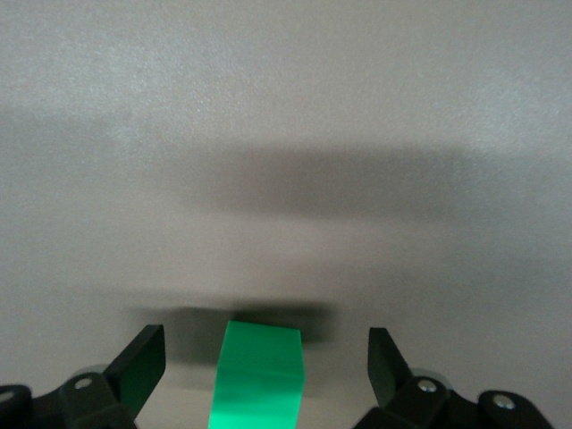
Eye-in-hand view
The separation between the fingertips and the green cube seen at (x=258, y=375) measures 1.4 in.
